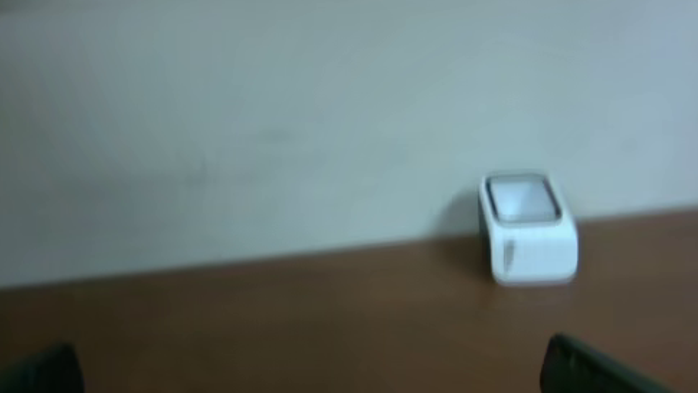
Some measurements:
Which of the surface at <92, 121> and the surface at <354, 366> is at the greater distance from the camera?
Answer: the surface at <92, 121>
Which of the plain pale wall @ <287, 111> and the surface at <377, 357> is at the greater distance from the camera?
Answer: the plain pale wall @ <287, 111>
Which of the surface at <174, 256> and the surface at <88, 363> is at the greater distance from the camera?
Answer: the surface at <174, 256>
Checking: how far is the surface at <164, 356> from my camera right now? A rough figure will do.
Answer: 47 centimetres
Along the viewing direction, how far away is the surface at <140, 20>? A rough figure will do.
Answer: 54 centimetres
Estimate the real-world distance between the surface at <92, 121> and the plain pale wall @ <287, 111>. A rough figure will do.
Answer: 25 centimetres
